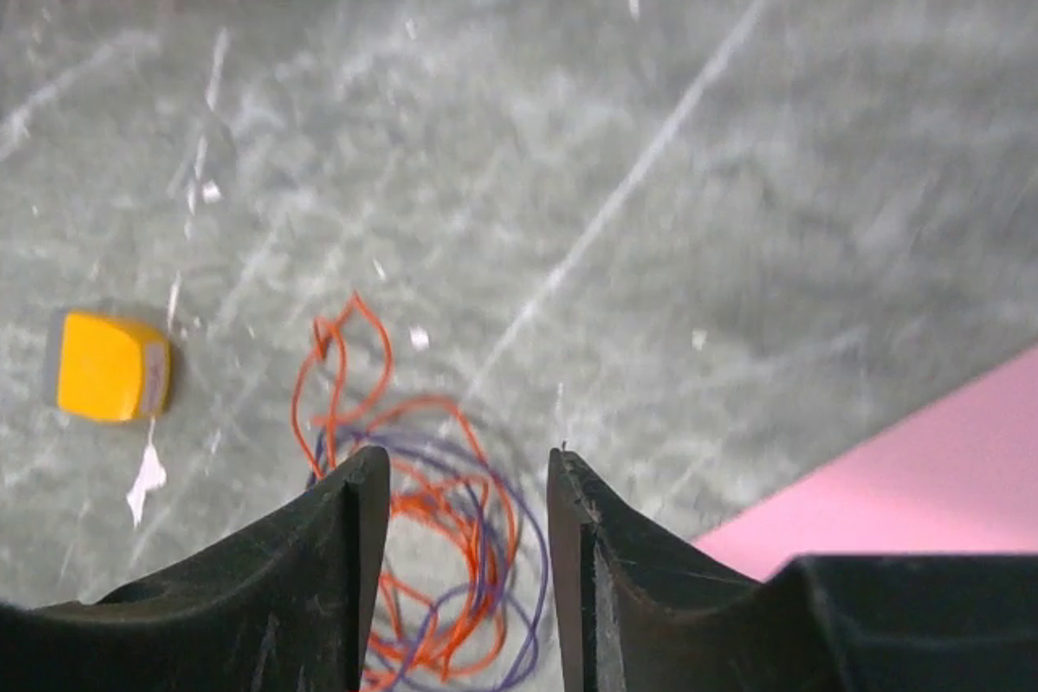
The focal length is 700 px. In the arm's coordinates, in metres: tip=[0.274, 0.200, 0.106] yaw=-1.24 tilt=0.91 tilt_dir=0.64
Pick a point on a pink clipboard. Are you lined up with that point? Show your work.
Pink clipboard: pixel (1022, 468)
Where the gripper would land if it went straight down: (579, 426)
Gap right in the image ~ 0.124 m
Gap up in the image ~ -0.008 m
Image right, in the arm's axes = (cos(yaw), sin(yaw)) = (cos(-1.24), sin(-1.24)) = (0.325, -0.946)
Image up, in the arm's axes = (-sin(yaw), cos(yaw)) = (0.946, 0.325)
Move = gap right * image right + gap up * image up = 0.124 * (0.325, -0.946) + (-0.008) * (0.946, 0.325) = (0.033, -0.120) m
New position = tip + move = (0.274, 0.200) + (0.033, -0.120) = (0.307, 0.080) m
Distance to move = sqrt(0.033**2 + (-0.120)**2) = 0.124 m
Lined up (within 0.02 m)? 0.124 >= 0.02, so no
